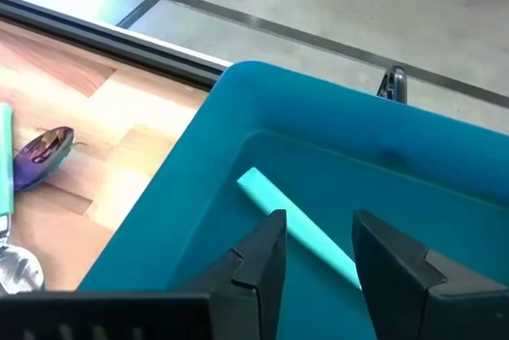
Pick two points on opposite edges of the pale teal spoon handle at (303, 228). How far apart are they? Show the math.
True span: about 1.7 cm
Edges: (295, 238), (312, 220)
Span in pixels = sqrt((312 - 295)^2 + (238 - 220)^2) = 25 px
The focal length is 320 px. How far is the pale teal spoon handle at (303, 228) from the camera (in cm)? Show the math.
Distance = focal length * true span / span in pixels = 320 * 1.7 / 25 = 21.8 cm
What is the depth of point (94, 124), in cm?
26.6
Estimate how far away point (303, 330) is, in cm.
19.4
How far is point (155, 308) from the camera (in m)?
0.033
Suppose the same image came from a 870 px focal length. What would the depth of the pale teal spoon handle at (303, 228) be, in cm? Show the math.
Distance = focal length * true span / span in pixels = 870 * 1.7 / 25 = 59.2 cm
